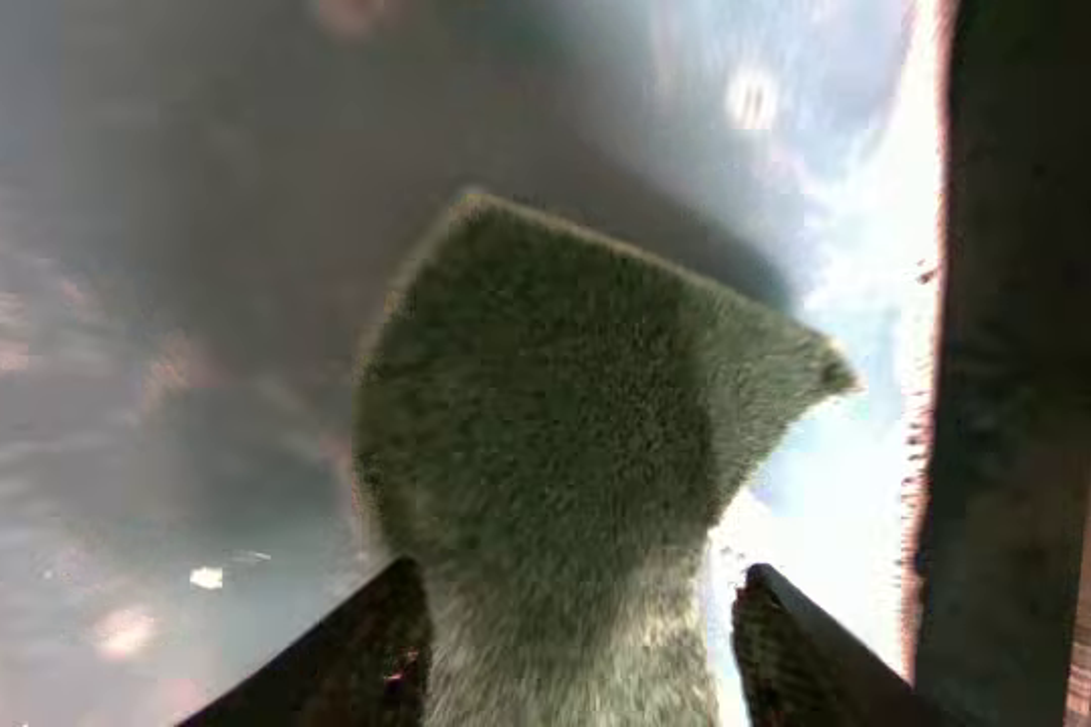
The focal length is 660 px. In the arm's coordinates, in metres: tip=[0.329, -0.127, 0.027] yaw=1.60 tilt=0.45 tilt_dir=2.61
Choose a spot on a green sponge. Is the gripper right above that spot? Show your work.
Green sponge: pixel (584, 386)
Where the gripper would land: (541, 536)
Error right in the image ≈ 0.008 m
Error up in the image ≈ 0.028 m
Image right, in the arm's axes = (cos(yaw), sin(yaw)) = (cos(1.60), sin(1.60)) = (-0.029, 1.000)
Image up, in the arm's axes = (-sin(yaw), cos(yaw)) = (-1.000, -0.029)
Move = error right × image right + error up × image up = 0.008 × (-0.029, 1.000) + 0.028 × (-1.000, -0.029) = (-0.028, 0.007) m
Goal = tip + move = (0.329, -0.127) + (-0.028, 0.007) = (0.301, -0.120) m
Length of the move = √((-0.028)² + 0.007²) = 0.029 m
Lined up (within 0.02 m)? 0.029 ≥ 0.02, so no
